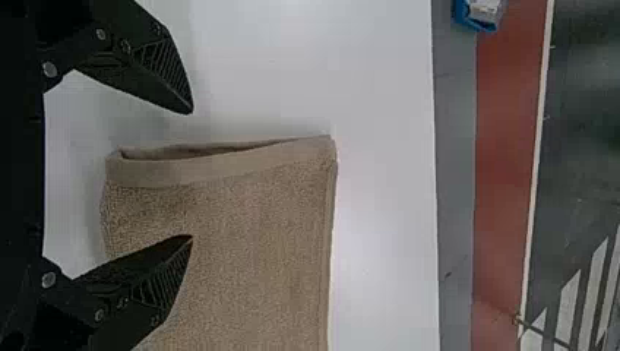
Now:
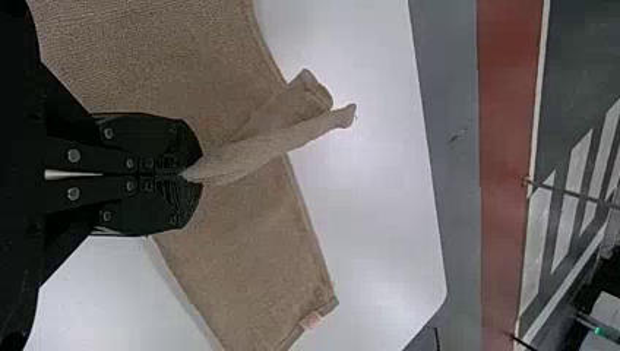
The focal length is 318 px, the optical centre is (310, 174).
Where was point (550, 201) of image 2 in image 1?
[541, 346]
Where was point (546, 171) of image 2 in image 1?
[536, 311]
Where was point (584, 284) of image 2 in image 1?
out of view
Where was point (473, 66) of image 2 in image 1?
[470, 207]
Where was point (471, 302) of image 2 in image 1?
out of view
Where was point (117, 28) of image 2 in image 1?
out of view
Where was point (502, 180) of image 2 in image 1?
[493, 318]
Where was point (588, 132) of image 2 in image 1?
[577, 273]
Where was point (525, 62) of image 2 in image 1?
[518, 205]
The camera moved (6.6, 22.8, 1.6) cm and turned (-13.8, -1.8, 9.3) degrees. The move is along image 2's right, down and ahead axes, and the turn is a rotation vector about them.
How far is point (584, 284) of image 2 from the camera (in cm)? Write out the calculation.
Same point in image 1: out of view, so can't triangulate
Depth by eye ≈ 596.1 cm
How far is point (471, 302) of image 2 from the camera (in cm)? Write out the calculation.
Same point in image 1: out of view, so can't triangulate
Depth by eye ≈ 308.6 cm
